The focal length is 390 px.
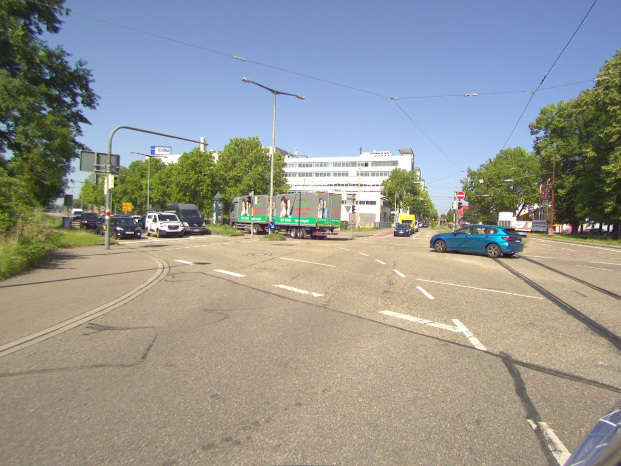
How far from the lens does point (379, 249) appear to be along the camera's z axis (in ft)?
64.4

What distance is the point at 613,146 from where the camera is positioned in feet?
143

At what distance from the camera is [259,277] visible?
9.74 meters

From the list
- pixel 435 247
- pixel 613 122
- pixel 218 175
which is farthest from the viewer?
pixel 218 175

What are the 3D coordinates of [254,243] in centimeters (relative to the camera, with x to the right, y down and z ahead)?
(-321, 57, 2208)

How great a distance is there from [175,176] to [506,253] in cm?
5449

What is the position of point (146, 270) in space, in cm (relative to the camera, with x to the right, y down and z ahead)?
(-445, 99, 1033)

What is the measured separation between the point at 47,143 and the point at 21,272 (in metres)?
20.2

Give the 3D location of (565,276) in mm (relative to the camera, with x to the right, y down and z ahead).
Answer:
(7373, 1214, 11340)

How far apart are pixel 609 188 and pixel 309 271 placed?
47877 mm

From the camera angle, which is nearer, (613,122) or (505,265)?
(505,265)

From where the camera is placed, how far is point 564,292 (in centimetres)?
856

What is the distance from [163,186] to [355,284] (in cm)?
6971

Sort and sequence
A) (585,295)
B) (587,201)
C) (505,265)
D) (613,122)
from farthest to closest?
(587,201) → (613,122) → (505,265) → (585,295)

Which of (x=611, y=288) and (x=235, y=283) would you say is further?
(x=611, y=288)

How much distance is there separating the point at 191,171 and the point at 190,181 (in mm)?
1553

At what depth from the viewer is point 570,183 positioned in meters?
60.6

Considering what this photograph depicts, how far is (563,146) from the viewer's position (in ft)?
203

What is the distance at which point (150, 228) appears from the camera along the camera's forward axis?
28.8 meters

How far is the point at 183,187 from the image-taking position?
63958mm

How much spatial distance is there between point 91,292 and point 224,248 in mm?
10842

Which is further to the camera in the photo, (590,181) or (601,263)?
(590,181)

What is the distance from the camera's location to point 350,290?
8196 mm
